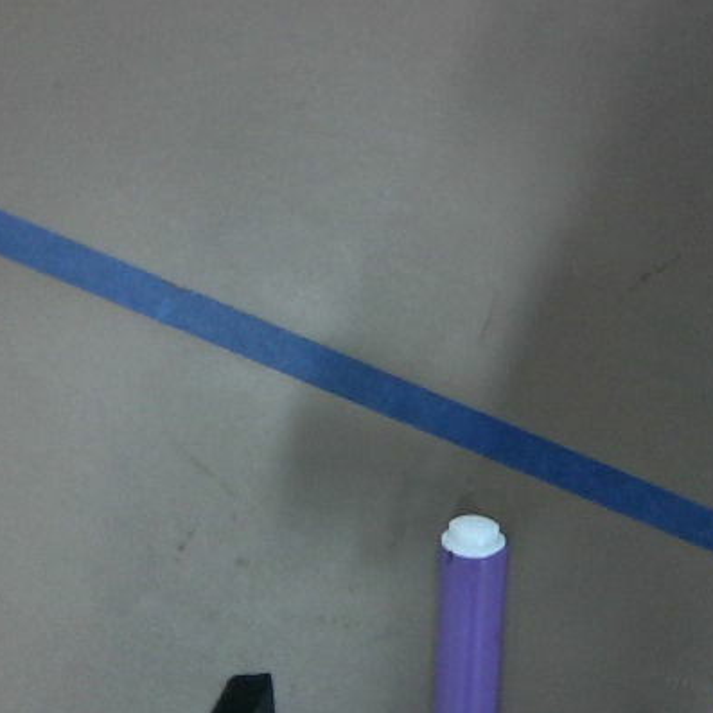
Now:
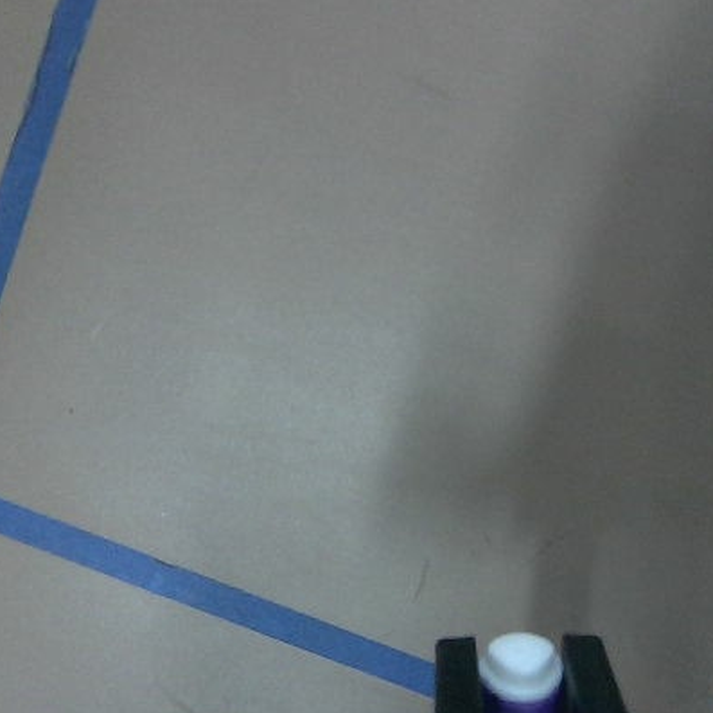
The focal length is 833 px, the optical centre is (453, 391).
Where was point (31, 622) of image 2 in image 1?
[10, 354]
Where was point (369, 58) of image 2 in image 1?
out of view
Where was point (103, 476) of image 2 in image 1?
[98, 172]
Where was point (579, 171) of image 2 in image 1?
out of view
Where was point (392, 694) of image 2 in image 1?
[446, 454]
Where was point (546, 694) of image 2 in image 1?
on the gripper
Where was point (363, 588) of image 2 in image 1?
[417, 324]
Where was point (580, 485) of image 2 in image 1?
[691, 203]
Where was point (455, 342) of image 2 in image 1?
[547, 8]
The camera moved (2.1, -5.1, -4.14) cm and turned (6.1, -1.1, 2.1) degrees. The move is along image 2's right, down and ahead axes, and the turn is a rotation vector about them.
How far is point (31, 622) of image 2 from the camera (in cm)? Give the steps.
Match in image 1: (10, 354)
Lens distortion: small
Corrected for the turn = (10, 354) rotated by (-6.1, 1.1, -2.1) degrees = (30, 459)
Parallax in y = 459 − 622 = -163 px
Pixels from centre = 459 − 391 = 68 px
Depth = (focal length × move down − pixels from centre × move ahead) ÷ parallax = (833 × (-5.1) − 68 × (-4.14)) ÷ (-163) = (-4248.3 − (-281.52)) ÷ (-163) = -3966.78 ÷ (-163) = 24.3 cm
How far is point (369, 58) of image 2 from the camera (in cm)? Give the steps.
Match in image 1: out of view, so can't triangulate
Depth ≈ 22.4 cm
